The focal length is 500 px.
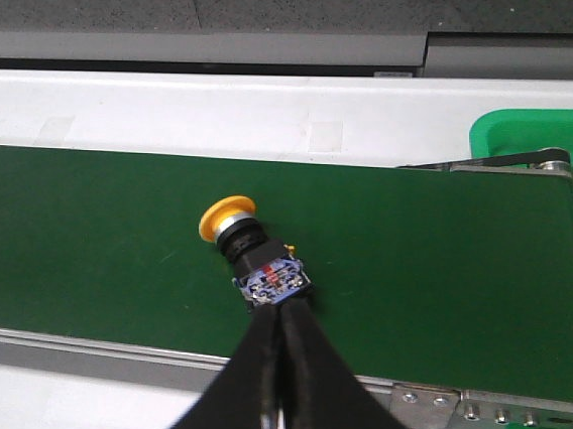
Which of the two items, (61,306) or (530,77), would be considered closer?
(61,306)

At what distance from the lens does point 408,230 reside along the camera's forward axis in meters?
0.32

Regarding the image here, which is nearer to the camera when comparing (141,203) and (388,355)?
(388,355)

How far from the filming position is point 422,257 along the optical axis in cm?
30.4

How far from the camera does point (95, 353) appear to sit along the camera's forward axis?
292mm

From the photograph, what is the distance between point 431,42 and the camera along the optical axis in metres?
0.49

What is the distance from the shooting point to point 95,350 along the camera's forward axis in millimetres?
291

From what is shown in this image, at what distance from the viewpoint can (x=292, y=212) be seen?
1.086 ft

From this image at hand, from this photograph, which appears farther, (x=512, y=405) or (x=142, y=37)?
(x=142, y=37)

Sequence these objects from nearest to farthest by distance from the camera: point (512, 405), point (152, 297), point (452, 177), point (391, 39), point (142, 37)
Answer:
point (512, 405)
point (152, 297)
point (452, 177)
point (391, 39)
point (142, 37)

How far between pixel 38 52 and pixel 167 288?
0.40 metres

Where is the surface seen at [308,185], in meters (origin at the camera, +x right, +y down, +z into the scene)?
(0.015, -0.020, 0.344)

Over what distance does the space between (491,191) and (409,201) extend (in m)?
0.05

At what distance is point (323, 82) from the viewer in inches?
20.38

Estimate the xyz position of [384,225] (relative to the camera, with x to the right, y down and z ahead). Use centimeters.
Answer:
(6.3, 0.7, 32.1)

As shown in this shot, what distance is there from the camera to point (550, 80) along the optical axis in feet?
1.65

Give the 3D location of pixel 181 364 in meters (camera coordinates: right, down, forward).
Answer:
(-0.060, 0.085, 0.286)

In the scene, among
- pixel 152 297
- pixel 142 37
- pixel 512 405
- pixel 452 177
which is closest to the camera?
pixel 512 405

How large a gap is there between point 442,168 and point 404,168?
32 mm

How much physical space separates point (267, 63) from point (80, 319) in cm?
33.9

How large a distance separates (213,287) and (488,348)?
15.8cm

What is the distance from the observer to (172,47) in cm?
52.8
